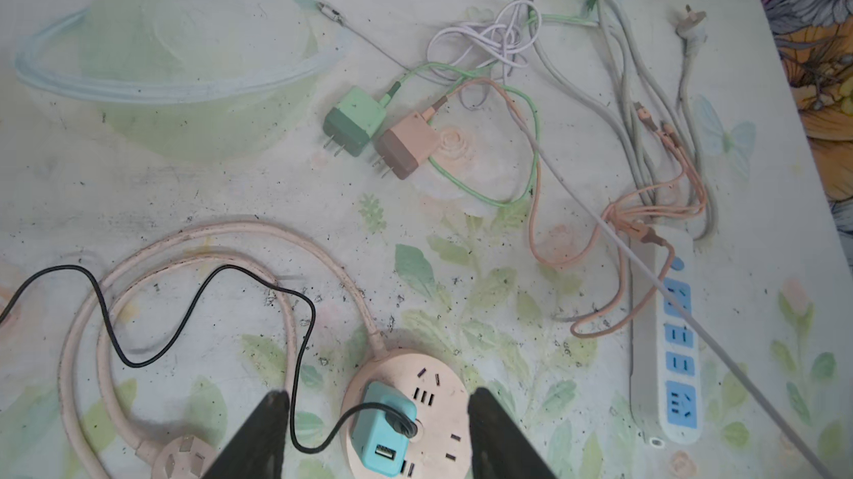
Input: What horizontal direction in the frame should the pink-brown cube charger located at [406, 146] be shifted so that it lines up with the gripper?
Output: left
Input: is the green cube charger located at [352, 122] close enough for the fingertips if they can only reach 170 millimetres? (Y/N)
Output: N
